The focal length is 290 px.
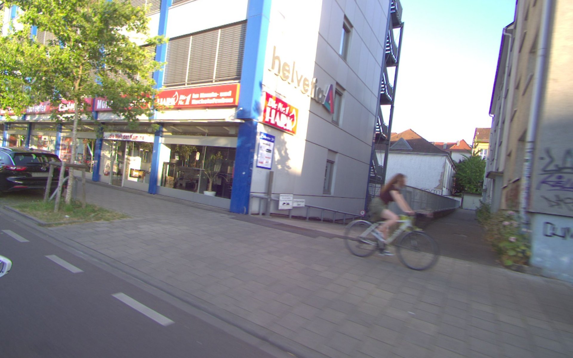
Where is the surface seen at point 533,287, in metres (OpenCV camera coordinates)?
(4.32, 1.70, 5.18)

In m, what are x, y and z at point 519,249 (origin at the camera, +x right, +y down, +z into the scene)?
(4.79, 1.23, 6.08)

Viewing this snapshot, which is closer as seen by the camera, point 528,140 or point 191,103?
point 528,140

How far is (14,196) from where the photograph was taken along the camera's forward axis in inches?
372

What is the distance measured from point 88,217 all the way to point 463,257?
9.01m

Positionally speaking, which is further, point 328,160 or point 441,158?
point 441,158

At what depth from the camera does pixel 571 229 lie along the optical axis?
5.62m

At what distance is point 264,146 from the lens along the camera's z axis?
1043 cm

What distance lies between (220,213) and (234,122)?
2.92 metres

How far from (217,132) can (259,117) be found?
378 centimetres

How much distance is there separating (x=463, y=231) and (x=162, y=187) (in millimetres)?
13264

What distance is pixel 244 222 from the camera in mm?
8431

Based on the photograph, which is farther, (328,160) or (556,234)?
(328,160)

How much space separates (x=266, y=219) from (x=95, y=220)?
472 centimetres

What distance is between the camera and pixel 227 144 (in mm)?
10680

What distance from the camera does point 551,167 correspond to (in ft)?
19.0

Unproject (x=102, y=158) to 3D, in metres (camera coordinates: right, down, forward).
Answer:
(-9.89, -1.45, 15.72)

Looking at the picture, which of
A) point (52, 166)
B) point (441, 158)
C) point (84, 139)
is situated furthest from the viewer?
point (441, 158)

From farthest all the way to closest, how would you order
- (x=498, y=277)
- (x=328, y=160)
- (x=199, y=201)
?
1. (x=328, y=160)
2. (x=199, y=201)
3. (x=498, y=277)

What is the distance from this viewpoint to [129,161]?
16.8 m

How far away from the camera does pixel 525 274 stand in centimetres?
592

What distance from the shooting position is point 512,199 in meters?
9.34

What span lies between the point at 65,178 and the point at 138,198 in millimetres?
3104
